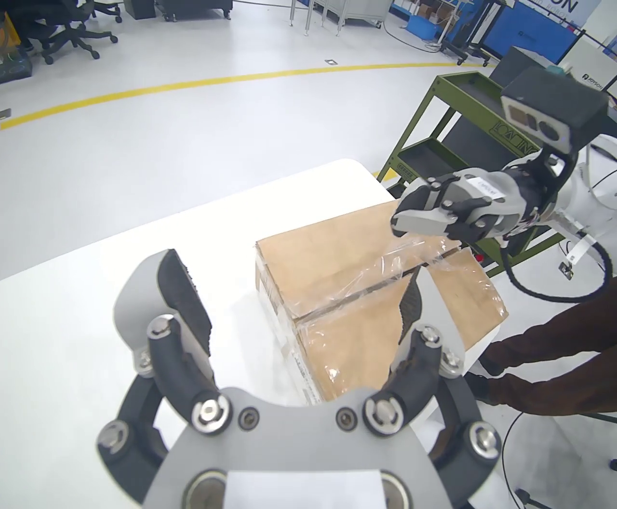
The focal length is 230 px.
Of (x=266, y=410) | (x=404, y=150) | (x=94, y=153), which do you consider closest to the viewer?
(x=266, y=410)

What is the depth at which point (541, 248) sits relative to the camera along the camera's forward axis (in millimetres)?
728

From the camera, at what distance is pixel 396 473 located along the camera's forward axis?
4.9 centimetres

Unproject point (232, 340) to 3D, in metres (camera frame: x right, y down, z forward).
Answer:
(-0.118, 0.145, 0.394)

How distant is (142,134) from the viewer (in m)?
1.413

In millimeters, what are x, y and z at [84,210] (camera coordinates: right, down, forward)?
(-1085, -231, 1098)

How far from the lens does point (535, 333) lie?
32.47 inches

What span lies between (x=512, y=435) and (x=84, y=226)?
7.339 ft

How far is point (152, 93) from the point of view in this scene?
64.02 inches

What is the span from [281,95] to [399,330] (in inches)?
87.61

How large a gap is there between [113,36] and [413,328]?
319.3 cm

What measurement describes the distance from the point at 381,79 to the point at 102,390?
10.759 ft

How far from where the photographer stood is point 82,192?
3.737 ft

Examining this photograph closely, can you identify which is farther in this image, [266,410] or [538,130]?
[538,130]

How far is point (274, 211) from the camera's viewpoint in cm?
53.6

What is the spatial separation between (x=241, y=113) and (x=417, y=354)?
79.59 inches

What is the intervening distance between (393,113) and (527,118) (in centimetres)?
245.7

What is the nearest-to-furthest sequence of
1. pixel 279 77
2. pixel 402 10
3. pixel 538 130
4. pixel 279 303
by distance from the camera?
1. pixel 538 130
2. pixel 279 303
3. pixel 279 77
4. pixel 402 10

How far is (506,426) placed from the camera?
95.9 cm

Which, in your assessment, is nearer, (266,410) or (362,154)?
(266,410)

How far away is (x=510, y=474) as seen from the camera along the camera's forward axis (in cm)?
85.8

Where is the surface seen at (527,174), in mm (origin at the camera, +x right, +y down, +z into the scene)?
(231, -84, 218)

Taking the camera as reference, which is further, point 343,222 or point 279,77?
point 279,77
